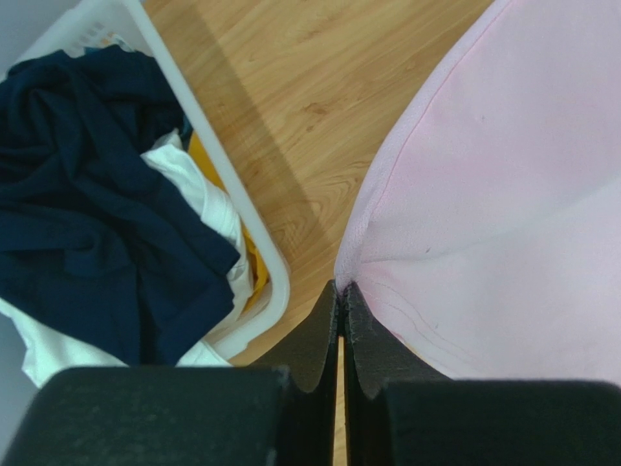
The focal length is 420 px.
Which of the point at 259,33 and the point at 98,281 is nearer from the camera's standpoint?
the point at 98,281

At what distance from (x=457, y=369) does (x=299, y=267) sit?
0.713 feet

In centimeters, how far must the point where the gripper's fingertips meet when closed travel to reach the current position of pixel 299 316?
29.6

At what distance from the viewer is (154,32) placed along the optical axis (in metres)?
0.377

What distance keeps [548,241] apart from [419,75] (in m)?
0.240

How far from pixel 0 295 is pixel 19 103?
15.2cm

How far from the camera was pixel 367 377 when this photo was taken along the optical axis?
7.0 cm

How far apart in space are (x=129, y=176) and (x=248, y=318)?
0.533 ft

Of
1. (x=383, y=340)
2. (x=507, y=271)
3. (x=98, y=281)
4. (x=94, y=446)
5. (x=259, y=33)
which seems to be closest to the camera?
(x=94, y=446)

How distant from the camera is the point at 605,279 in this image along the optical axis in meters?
0.212

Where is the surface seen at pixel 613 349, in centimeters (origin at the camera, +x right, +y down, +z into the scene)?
(17.2, 6.6, 22.3)

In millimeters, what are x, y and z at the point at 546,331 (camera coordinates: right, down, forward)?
(137, 57, 232)

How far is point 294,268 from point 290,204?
0.217 ft

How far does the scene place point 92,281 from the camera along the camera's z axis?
1.186ft

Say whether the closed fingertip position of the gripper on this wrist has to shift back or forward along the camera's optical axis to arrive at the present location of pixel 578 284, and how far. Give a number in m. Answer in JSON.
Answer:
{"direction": "forward", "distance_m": 0.069}

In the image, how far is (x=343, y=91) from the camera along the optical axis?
0.423 meters

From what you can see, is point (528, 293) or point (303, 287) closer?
point (528, 293)

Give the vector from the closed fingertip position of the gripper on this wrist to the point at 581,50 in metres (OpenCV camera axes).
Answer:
(0.111, -0.103, 0.030)

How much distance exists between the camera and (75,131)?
0.357 m

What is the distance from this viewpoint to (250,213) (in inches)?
13.40

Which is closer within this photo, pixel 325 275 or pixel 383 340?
pixel 383 340

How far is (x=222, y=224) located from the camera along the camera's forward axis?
363 millimetres

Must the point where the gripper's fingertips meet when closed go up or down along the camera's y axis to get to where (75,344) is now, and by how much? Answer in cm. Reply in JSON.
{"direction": "down", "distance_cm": 7.5}

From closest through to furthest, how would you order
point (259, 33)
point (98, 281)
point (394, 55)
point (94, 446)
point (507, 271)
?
point (94, 446) → point (507, 271) → point (98, 281) → point (394, 55) → point (259, 33)

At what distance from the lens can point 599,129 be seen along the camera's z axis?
0.188 meters

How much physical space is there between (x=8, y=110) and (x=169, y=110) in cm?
12.4

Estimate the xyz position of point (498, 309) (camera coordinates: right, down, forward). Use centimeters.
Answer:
(10.9, 4.5, 23.5)
